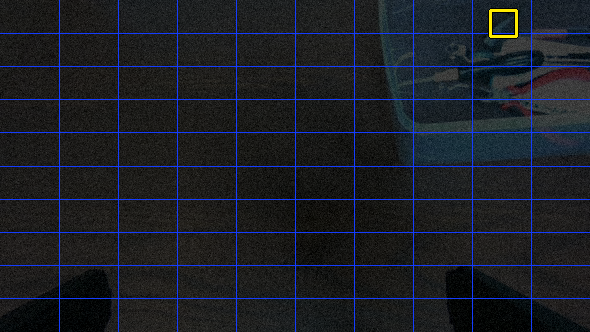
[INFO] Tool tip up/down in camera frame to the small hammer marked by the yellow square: up
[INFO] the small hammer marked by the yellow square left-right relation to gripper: right
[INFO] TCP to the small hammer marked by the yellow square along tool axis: 11.8 inches
